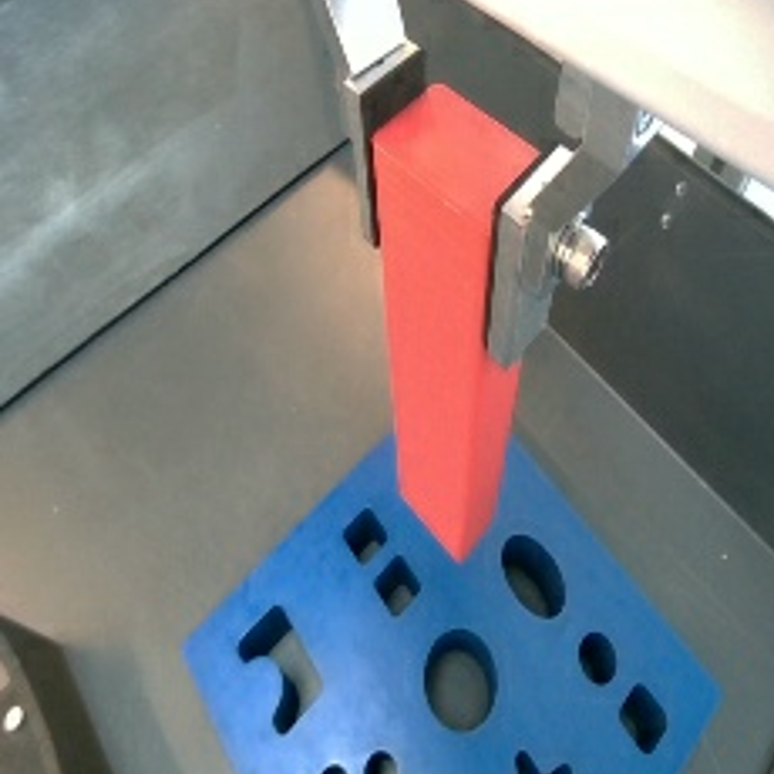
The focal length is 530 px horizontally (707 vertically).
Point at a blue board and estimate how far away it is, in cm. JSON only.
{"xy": [371, 664], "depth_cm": 31.2}
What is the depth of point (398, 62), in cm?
13.1
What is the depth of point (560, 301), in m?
0.455
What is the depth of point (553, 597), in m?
0.357
